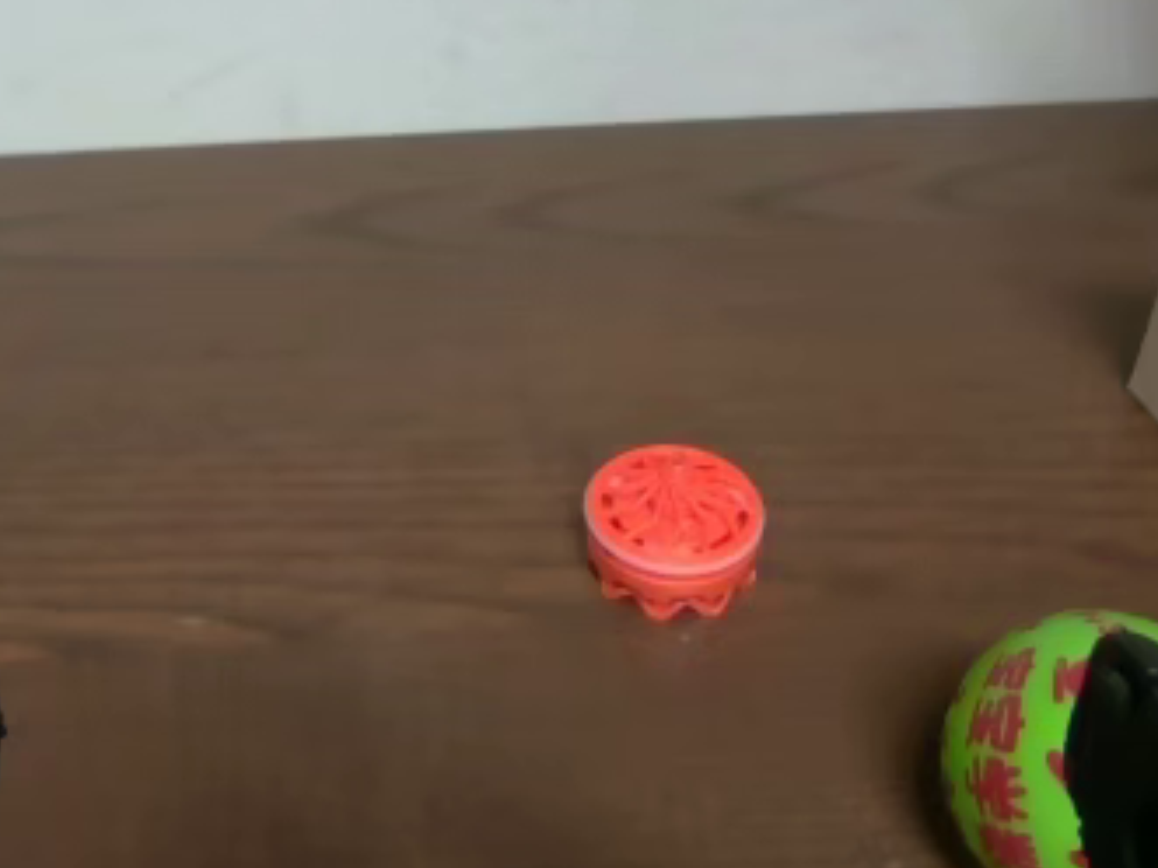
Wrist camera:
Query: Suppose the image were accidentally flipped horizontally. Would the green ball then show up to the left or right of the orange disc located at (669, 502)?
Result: left
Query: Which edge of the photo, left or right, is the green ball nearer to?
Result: right
